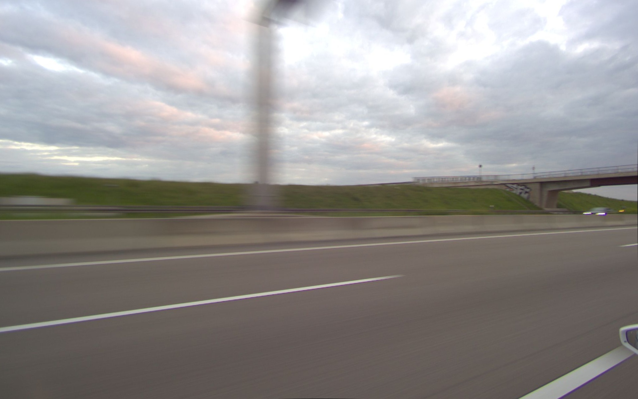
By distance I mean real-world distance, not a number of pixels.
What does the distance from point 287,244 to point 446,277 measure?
5.12 metres

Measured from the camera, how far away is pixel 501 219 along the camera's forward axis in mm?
16906

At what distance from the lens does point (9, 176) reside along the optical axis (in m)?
26.0

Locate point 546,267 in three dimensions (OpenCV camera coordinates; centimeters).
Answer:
(528, 148, 768)

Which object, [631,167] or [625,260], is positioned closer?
[625,260]

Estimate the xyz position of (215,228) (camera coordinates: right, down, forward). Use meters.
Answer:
(-3.08, 0.74, 9.54)

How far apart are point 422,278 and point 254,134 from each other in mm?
7445

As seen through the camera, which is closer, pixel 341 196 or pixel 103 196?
pixel 103 196

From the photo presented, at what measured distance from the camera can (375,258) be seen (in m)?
8.35

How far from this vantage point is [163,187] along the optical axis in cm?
3100

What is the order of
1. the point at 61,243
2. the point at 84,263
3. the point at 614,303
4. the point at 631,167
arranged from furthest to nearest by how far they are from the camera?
1. the point at 631,167
2. the point at 61,243
3. the point at 84,263
4. the point at 614,303

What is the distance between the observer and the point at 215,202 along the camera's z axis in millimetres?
31298

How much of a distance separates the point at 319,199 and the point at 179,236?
29254 mm

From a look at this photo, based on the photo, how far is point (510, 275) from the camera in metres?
6.76

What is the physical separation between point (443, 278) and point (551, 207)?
7198 centimetres

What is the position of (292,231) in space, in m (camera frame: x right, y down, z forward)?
(-0.94, 0.93, 10.81)

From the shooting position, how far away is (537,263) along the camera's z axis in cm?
807

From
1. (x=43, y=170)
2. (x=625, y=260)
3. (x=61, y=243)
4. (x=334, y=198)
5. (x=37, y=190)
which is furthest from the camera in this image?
(x=334, y=198)

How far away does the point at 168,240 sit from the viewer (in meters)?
8.81

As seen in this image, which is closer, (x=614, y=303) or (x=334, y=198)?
(x=614, y=303)

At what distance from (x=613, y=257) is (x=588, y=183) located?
61256 mm

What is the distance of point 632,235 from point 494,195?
4620 centimetres

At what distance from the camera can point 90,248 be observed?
7.89 m
